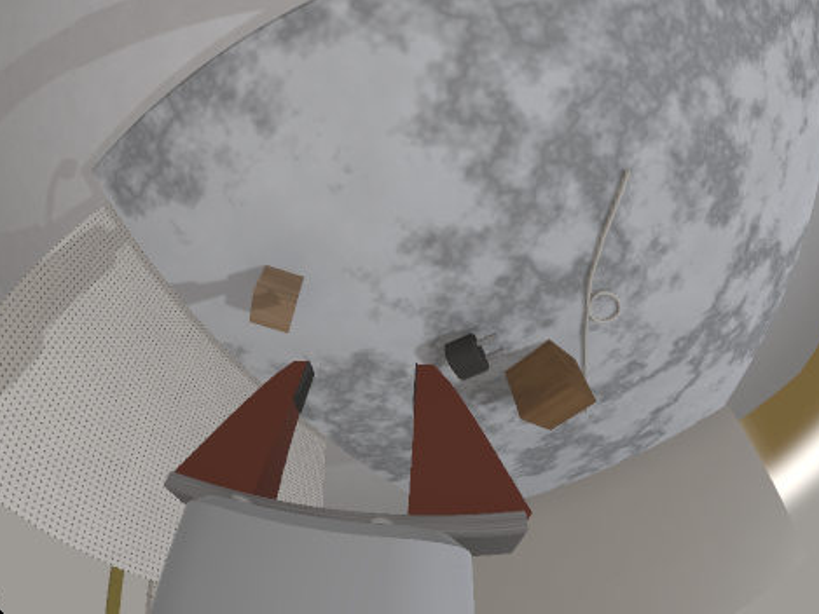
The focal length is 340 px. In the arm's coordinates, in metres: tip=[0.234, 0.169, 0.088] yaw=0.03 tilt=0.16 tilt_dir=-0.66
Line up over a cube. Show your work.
Cube: pixel (275, 299)
Going straight down, the gripper lands at: (369, 246)
Gap right in the image ≈ -0.056 m
Gap up in the image ≈ -0.013 m
Image right, in the arm's axes = (cos(yaw), sin(yaw)) = (cos(0.03), sin(0.03)) = (1.000, 0.030)
Image up, in the arm's axes = (-sin(yaw), cos(yaw)) = (-0.030, 1.000)
Move = gap right * image right + gap up * image up = -0.056 * (1.000, 0.030) + (-0.013) * (-0.030, 1.000) = (-0.056, -0.015) m
New position = tip + move = (0.234, 0.169) + (-0.056, -0.015) = (0.178, 0.154) m
Length of the move = sqrt((-0.056)^2 + (-0.015)^2) = 0.058 m
Lined up to begin with (within 0.02 m)? 0.058 >= 0.02, so no
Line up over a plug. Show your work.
Plug: pixel (468, 354)
Going straight down, the gripper lands at: (369, 246)
Gap right in the image ≈ 0.059 m
Gap up in the image ≈ -0.079 m
Image right, in the arm's axes = (cos(yaw), sin(yaw)) = (cos(0.03), sin(0.03)) = (1.000, 0.030)
Image up, in the arm's axes = (-sin(yaw), cos(yaw)) = (-0.030, 1.000)
Move = gap right * image right + gap up * image up = 0.059 * (1.000, 0.030) + (-0.079) * (-0.030, 1.000) = (0.061, -0.077) m
New position = tip + move = (0.234, 0.169) + (0.061, -0.077) = (0.295, 0.092) m
Length of the move = sqrt(0.061^2 + (-0.077)^2) = 0.098 m
Lined up to begin with (within 0.02 m)? 0.098 >= 0.02, so no
